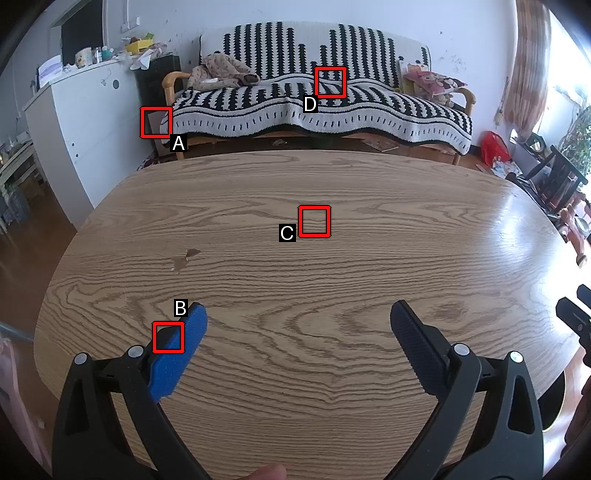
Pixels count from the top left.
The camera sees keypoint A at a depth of 124.4 centimeters.
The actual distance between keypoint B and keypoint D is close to 152.6 centimeters.
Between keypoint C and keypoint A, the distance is 162.0 centimeters.
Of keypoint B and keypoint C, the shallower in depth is keypoint B.
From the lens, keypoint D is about 116.7 centimeters away.
